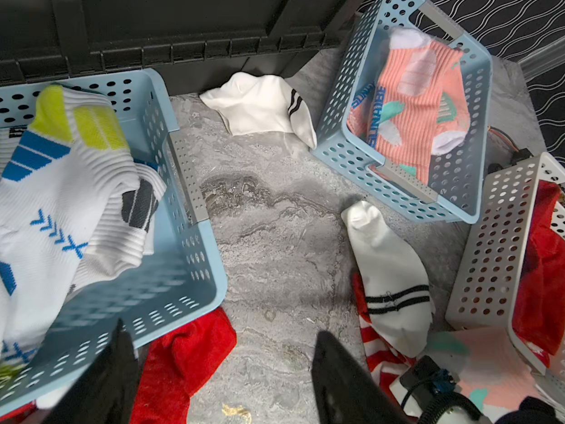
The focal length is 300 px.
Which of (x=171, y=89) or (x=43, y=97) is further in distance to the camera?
(x=171, y=89)

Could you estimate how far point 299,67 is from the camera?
15.78 inches

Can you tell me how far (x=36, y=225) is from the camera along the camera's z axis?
0.211m

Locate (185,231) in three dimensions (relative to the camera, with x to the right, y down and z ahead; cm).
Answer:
(-9.5, 1.7, 28.4)

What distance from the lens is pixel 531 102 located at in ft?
2.412

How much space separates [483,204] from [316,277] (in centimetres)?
33.3

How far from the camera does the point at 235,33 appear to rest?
0.267 meters

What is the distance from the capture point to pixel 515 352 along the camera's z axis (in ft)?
1.339

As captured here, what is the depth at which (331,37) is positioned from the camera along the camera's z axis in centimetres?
33.6

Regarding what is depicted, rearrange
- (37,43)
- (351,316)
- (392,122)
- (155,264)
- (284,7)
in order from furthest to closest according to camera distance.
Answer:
(392,122) > (351,316) > (155,264) > (284,7) > (37,43)

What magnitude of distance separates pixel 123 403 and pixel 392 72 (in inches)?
18.75

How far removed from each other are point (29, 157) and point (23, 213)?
0.137 ft

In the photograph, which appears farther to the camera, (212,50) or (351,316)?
(351,316)

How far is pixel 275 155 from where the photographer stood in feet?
1.313

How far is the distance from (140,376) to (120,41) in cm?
26.6

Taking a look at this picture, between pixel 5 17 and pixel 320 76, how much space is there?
15.63 inches

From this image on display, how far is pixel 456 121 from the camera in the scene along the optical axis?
1.521 feet

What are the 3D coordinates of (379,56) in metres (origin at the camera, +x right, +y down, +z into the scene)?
(0.150, -0.234, 0.502)

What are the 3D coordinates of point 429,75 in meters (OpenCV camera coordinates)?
(0.191, -0.173, 0.434)

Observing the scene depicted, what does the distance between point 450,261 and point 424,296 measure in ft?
0.468

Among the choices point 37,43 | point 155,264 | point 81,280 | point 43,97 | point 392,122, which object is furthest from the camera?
point 392,122

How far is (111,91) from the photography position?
255mm

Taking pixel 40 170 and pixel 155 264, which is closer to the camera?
pixel 40 170
